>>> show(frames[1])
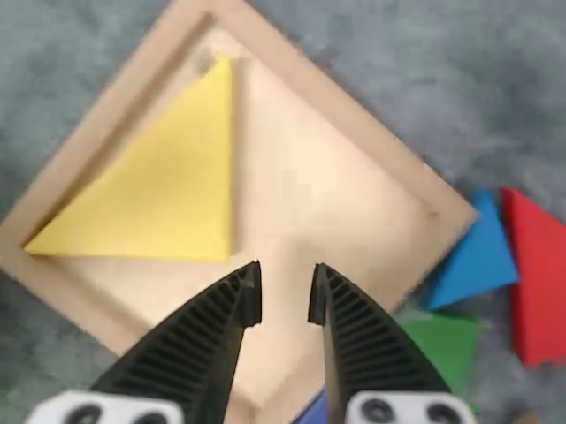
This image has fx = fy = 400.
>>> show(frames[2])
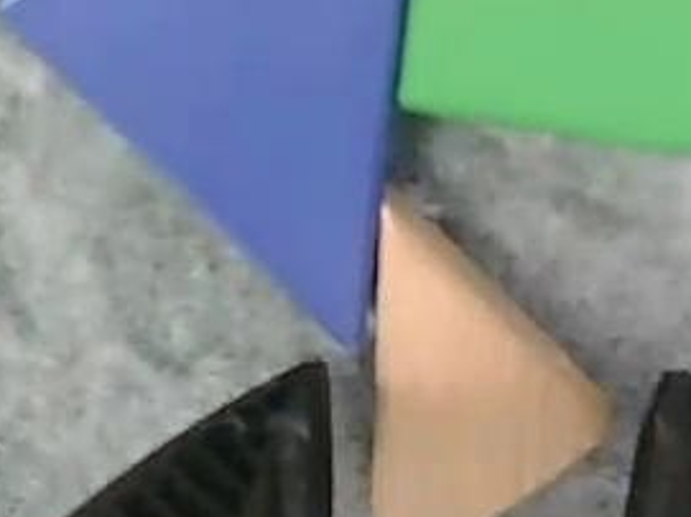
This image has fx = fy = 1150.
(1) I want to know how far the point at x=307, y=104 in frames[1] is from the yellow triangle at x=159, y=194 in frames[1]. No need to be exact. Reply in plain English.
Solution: Around 59 mm, point to point.
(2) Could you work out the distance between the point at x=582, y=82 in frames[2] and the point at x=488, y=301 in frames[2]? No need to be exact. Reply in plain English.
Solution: ~24 mm
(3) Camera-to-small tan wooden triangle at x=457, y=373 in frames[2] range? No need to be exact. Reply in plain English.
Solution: 113 mm or so.
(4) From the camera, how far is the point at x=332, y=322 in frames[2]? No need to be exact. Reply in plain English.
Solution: 112 mm or so.
